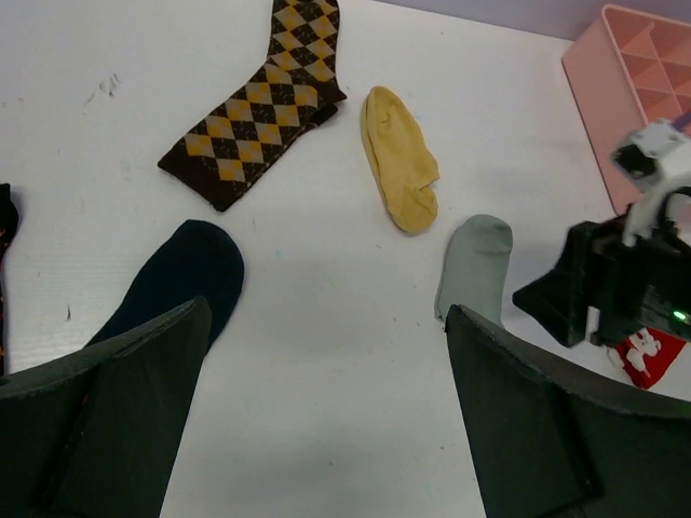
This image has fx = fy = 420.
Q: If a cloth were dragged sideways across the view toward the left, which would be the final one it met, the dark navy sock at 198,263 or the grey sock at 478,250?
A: The dark navy sock
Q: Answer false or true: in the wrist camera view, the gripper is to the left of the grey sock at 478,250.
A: True
